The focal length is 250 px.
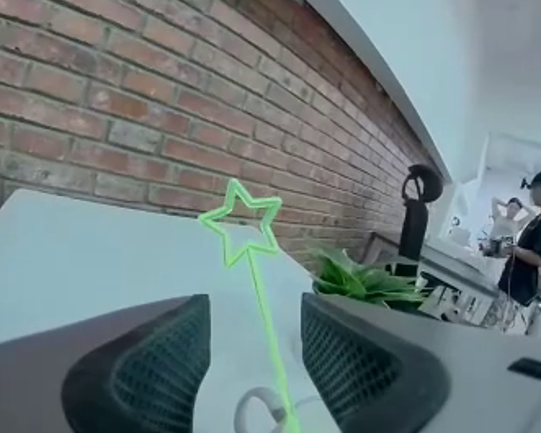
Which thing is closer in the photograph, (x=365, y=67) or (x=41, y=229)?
(x=41, y=229)

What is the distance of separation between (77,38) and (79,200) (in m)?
0.331

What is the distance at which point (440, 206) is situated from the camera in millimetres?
2494

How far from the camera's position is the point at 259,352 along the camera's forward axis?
0.976 ft

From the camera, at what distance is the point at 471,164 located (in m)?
2.244

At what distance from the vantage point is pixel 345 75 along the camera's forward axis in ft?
2.709

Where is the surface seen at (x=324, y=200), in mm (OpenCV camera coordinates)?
(230, -66, 1043)

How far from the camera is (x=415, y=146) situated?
157.8 centimetres

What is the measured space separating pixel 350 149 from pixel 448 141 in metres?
1.285

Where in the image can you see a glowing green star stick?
(263, 309)

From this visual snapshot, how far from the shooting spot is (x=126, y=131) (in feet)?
1.494

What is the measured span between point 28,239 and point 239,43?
610 mm

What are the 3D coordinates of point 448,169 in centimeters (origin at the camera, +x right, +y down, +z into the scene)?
(164.9, -38.0, 199.3)

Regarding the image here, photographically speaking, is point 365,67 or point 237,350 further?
point 365,67

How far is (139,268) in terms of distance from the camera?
13.84 inches

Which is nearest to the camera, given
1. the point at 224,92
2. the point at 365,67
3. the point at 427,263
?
the point at 224,92

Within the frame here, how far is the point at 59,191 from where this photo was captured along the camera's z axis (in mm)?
414

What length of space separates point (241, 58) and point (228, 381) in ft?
2.145
